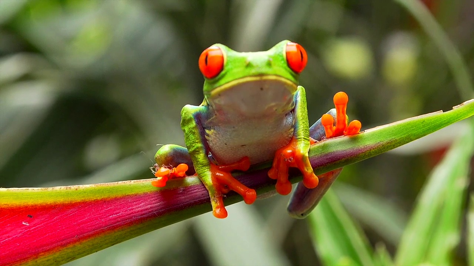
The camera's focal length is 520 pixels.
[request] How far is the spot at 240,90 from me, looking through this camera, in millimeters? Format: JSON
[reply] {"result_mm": 90}
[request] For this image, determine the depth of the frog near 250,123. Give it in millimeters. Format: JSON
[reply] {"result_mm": 97}
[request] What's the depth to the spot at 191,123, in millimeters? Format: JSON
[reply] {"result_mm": 103}
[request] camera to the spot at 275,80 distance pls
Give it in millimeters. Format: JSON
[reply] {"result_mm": 89}
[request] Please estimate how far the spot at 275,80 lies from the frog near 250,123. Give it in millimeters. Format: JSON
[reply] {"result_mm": 12}
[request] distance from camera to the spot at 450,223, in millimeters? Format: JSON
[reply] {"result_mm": 121}
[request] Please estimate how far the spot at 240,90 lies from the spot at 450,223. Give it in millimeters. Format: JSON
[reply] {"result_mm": 64}
